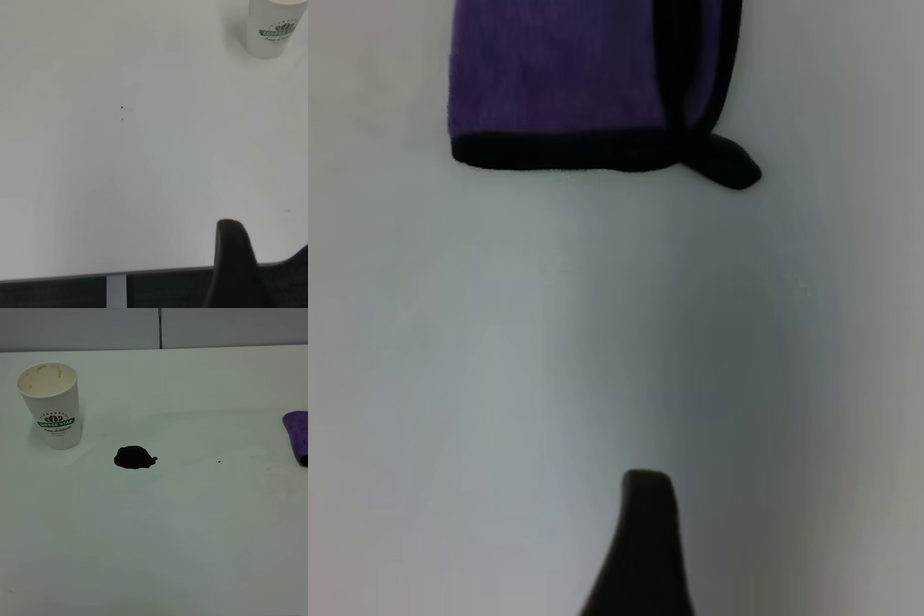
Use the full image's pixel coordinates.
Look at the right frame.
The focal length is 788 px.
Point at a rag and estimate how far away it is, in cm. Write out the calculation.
Location: (563, 70)
Opposite edges: (449, 91), (727, 91)
Apparent span = 727 - 449 = 278 px
Actual span ≈ 11.6 cm
Depth = focal length × actual span / apparent span = 788 × 11.6 / 278 = 32.9 cm
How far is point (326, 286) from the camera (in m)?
0.342
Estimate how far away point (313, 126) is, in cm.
34.5
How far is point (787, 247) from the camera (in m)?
0.339
